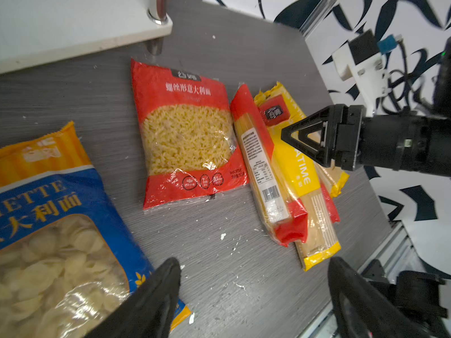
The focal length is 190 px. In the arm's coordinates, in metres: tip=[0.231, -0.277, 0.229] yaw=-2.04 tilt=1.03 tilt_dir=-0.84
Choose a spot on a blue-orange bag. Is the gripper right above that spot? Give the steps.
Blue-orange bag: pixel (48, 234)
Spot straight below the gripper: (172, 264)
Error right in the image ≈ -0.123 m
Error up in the image ≈ 0.025 m
Image right, in the arm's axes = (cos(yaw), sin(yaw)) = (cos(-2.04), sin(-2.04)) = (-0.452, -0.892)
Image up, in the arm's axes = (-sin(yaw), cos(yaw)) = (0.892, -0.452)
Move = error right * image right + error up * image up = -0.123 * (-0.452, -0.892) + 0.025 * (0.892, -0.452) = (0.078, 0.098) m
New position = tip + move = (0.231, -0.277) + (0.078, 0.098) = (0.309, -0.179) m
Distance to move = sqrt(0.078^2 + 0.098^2) = 0.125 m
Lined up (within 0.02 m)? 0.125 >= 0.02, so no
